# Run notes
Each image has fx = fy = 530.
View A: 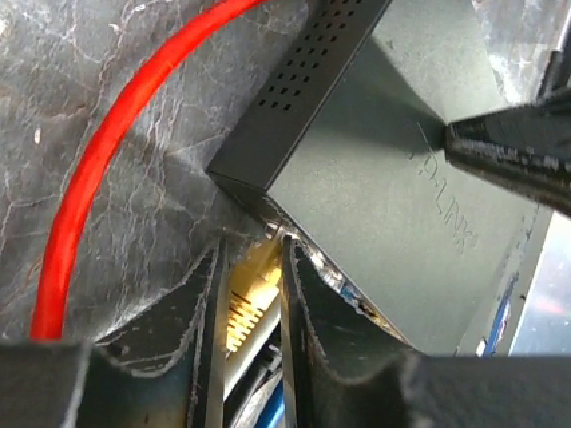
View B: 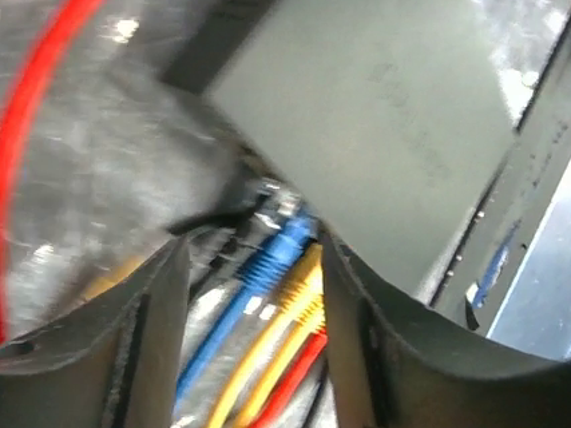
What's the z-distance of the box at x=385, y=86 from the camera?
17.8 cm

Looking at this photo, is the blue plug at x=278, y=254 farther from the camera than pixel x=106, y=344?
Yes

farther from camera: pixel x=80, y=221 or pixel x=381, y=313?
Pixel x=80, y=221

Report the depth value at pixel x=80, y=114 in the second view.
13.7 cm

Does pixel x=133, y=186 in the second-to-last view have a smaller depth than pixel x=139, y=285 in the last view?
No

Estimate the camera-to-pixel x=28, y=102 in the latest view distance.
12.2 cm

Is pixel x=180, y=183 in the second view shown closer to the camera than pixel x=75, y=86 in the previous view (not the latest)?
No

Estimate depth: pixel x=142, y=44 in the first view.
12.0 cm

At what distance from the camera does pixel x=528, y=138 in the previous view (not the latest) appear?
16.4 cm

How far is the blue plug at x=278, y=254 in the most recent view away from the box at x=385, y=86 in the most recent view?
6.9 cm

